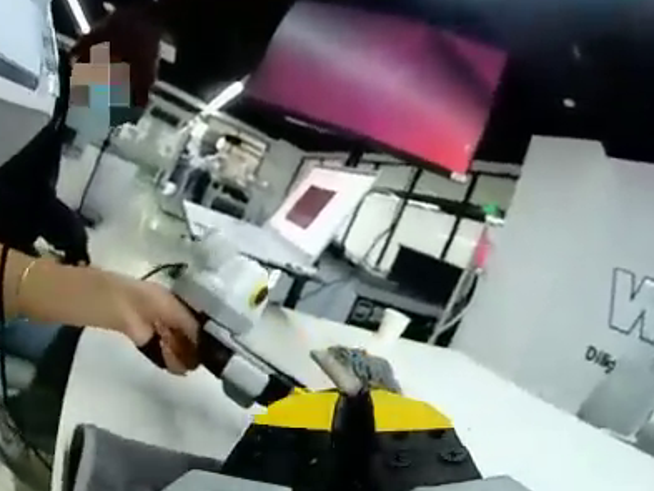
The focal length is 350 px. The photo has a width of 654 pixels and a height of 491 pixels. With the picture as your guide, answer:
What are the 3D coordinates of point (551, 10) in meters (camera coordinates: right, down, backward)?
(1.441, -1.508, -1.550)

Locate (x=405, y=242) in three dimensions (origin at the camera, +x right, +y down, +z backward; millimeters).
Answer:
(1042, -40, -4631)

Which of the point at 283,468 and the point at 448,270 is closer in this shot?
the point at 283,468

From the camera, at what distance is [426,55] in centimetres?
73.8

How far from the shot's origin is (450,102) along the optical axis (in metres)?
0.72

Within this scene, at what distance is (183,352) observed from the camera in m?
0.29

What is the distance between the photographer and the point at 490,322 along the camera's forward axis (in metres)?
2.74

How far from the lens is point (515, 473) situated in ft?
1.18

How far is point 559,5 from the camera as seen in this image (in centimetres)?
147.0

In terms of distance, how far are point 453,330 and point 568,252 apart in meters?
1.24

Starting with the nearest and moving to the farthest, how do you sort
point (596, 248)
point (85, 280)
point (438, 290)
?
point (85, 280) < point (596, 248) < point (438, 290)

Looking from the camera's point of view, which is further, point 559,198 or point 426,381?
point 559,198

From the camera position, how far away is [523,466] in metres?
0.39

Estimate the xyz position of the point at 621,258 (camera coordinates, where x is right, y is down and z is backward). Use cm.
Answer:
(236.0, 13.6, -210.8)

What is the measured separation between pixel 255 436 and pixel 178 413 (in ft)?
0.78

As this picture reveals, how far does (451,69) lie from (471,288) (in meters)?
2.61

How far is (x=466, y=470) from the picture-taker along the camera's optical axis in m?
0.07

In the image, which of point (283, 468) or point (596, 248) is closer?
point (283, 468)

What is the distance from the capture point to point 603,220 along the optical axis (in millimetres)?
2294

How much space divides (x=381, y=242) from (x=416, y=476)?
4.94m

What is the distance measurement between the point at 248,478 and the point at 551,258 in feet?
10.19

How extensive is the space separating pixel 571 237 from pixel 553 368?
3.619ft

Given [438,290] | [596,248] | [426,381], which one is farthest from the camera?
[438,290]
